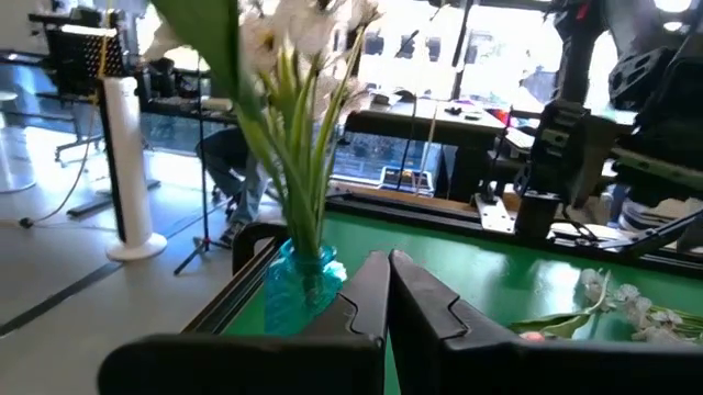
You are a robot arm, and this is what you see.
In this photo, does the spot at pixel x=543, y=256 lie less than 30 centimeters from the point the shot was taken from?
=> nope
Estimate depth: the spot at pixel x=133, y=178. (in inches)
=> Around 77.0 inches.
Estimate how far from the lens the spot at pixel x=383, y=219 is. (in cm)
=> Estimated at 61.7 centimeters.
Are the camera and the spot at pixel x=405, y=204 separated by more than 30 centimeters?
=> yep
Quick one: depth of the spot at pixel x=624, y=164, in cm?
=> 27.3 centimeters, roughly.
